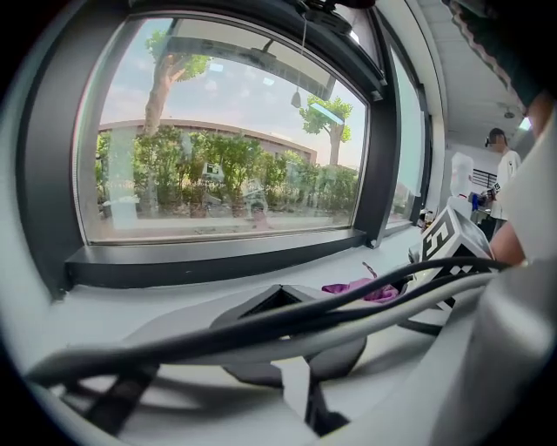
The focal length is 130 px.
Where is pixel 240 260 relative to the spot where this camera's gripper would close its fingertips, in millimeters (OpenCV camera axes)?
(-80, 20, 123)

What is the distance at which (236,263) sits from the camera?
0.230 meters

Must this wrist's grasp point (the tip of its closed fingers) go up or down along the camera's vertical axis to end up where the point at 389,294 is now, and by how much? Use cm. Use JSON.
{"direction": "down", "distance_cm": 5.5}

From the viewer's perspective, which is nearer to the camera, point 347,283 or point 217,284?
point 217,284

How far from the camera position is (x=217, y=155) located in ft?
0.798

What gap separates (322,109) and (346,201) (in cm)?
34.2

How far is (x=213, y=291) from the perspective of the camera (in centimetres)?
19.8

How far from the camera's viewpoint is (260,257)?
0.252 m

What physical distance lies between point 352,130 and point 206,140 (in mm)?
493

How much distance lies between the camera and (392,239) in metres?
0.599

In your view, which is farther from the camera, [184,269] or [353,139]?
[353,139]

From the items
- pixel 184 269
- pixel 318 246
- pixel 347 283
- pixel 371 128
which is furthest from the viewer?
pixel 371 128

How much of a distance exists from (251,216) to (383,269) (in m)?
0.414

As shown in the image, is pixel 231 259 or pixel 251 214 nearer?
pixel 231 259

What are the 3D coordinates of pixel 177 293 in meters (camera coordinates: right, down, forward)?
(-0.171, 0.120, 0.172)

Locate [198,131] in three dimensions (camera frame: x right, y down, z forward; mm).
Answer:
(-163, -183, 210)

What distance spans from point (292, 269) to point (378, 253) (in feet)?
1.209

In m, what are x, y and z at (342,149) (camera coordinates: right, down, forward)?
(0.221, -0.255, 0.404)

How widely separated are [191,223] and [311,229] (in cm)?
33.4

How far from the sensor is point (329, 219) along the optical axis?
46.5 cm

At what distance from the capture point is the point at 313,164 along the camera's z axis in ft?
1.197

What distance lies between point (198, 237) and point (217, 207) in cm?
7.7

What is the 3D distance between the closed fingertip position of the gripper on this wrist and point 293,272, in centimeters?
18.8

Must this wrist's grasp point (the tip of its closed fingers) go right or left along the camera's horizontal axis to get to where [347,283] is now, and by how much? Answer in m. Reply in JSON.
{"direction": "right", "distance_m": 0.148}

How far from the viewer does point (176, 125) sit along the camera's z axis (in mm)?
184

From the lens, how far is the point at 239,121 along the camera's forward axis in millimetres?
241

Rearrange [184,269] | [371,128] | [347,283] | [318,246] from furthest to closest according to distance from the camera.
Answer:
[371,128] → [318,246] → [347,283] → [184,269]
